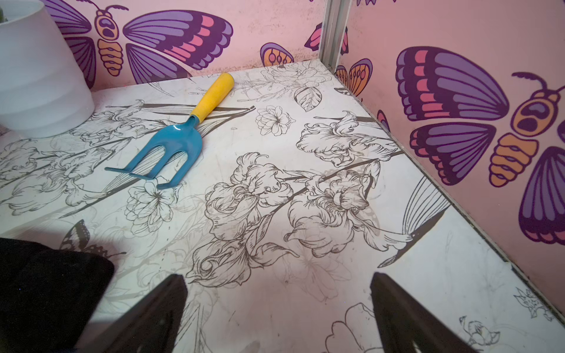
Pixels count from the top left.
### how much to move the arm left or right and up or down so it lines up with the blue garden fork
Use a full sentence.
Lining up the fingers on the blue garden fork means moving them 12.5 cm to the left and 1.4 cm up.

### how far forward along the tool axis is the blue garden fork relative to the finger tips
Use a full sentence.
The blue garden fork lies ahead of the gripper tips, along the gripper axis, by 17.7 cm.

